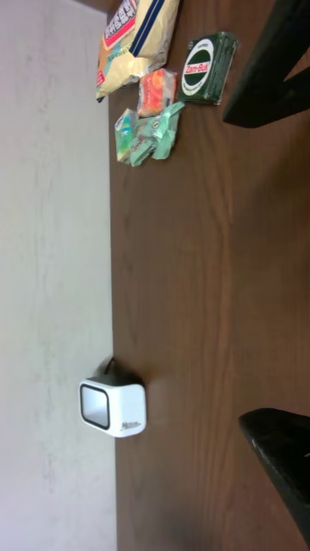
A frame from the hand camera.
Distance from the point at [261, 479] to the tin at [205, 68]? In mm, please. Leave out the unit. 452
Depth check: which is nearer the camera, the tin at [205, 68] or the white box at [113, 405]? tin
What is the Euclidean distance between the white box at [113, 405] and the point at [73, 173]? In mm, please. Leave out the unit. 455
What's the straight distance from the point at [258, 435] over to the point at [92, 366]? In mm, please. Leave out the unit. 561
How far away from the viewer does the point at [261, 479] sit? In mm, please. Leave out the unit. 293
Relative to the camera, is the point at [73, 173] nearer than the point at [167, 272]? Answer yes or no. no
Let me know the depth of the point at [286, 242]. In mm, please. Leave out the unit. 261
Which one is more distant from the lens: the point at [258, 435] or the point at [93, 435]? point at [93, 435]
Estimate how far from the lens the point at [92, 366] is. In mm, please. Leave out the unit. 600
